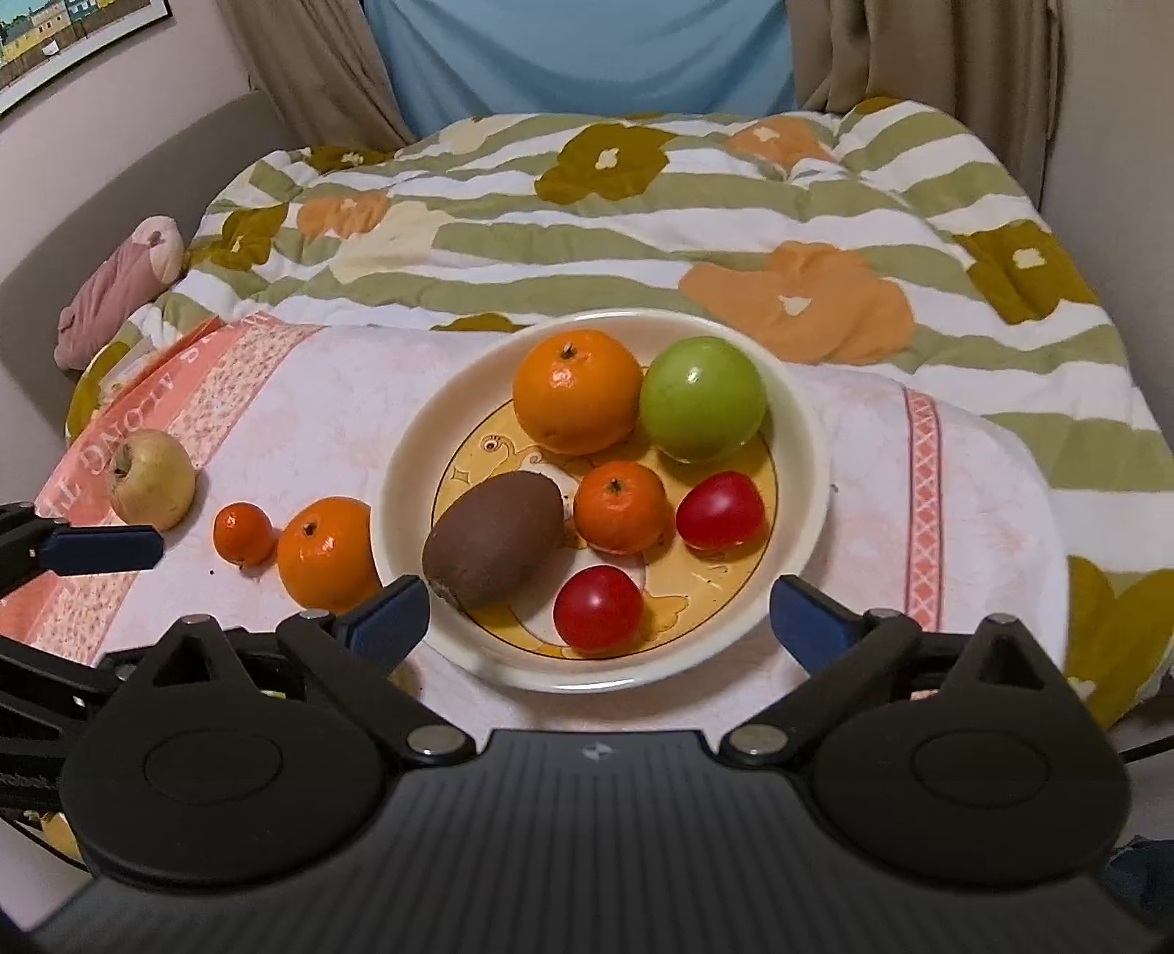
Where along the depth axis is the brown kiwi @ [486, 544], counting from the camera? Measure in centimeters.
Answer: Approx. 20.2 centimeters
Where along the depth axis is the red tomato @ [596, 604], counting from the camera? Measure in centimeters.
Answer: Approx. 19.0 centimeters
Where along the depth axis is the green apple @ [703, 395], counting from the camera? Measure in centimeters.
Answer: Approx. 21.9 centimeters
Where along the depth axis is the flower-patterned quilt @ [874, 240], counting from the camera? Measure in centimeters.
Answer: Approx. 60.1 centimeters
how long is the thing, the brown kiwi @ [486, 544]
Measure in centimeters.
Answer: Approx. 6.6 centimeters
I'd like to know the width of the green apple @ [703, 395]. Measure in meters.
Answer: Approx. 0.055 meters
